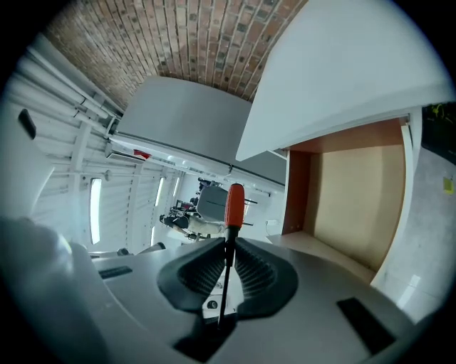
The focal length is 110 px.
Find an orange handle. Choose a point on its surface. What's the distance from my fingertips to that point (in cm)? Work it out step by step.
Where the fingertips would meet: at (220, 235), depth: about 10.7 cm
Orange handle: at (234, 205), depth: about 12.3 cm
Ahead = object depth - fingertip depth = 12.3 - 10.7 = 1.6 cm
Right of the fingertips: about 1.6 cm
Down from the fingertips: about -2.8 cm
Distance = sqrt(ahead^2 + right^2 + down^2) = sqrt(1.6^2 + 1.6^2 + (-2.8)^2) = 3.6 cm
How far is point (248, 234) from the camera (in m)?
1.658
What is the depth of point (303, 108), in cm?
10.2
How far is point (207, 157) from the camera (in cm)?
64.0
